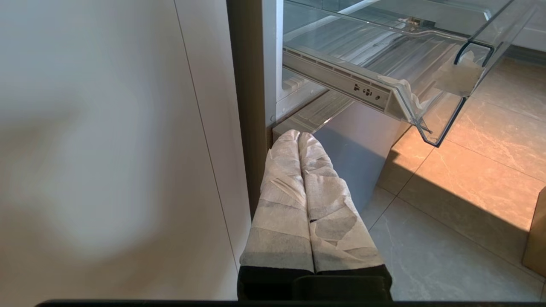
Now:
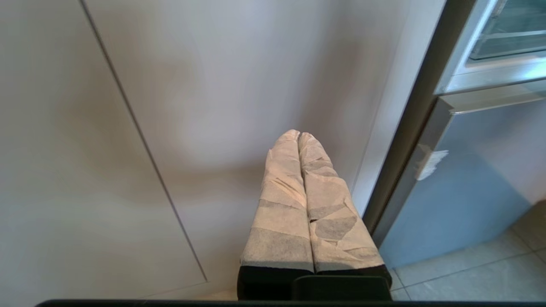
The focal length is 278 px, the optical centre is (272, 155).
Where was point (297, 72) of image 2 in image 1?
[175, 141]
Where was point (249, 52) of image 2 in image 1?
[86, 136]
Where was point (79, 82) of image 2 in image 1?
out of view
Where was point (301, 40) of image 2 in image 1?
[168, 102]
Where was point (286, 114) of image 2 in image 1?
[178, 191]
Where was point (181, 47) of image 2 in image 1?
out of view
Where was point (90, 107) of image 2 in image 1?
out of view
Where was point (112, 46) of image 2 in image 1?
out of view
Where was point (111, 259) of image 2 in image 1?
out of view
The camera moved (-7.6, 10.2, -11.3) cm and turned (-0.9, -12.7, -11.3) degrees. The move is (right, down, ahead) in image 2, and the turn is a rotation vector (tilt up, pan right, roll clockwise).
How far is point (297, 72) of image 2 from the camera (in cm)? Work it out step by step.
Same point in image 1: (175, 141)
Lens distortion: small
With the camera's turn undone = (175, 141) rotated by (0.9, 12.7, 11.3) degrees = (244, 125)
Disparity in x = 244 − 297 = -53 px
Pixels from centre = 244 − 272 = -28 px
Depth = (focal length × move right − pixels from centre × move ahead) / disparity = (278 × (-7.6) − (-28) × (-11.3)) / (-53) = (-2112.8 − 316.4) / (-53) = -2429.2 / (-53) = 45.8 cm
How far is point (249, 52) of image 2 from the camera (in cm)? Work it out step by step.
Same point in image 1: (86, 136)
Lens distortion: small
With the camera's turn undone = (86, 136) rotated by (0.9, 12.7, 11.3) degrees = (171, 107)
Disparity in x = 171 − 249 = -78 px
Pixels from centre = 171 − 272 = -101 px
Depth = (focal length × move right − pixels from centre × move ahead) / disparity = (278 × (-7.6) − (-101) × (-11.3)) / (-78) = (-2112.8 − 1141.3) / (-78) = -3254.1 / (-78) = 41.7 cm
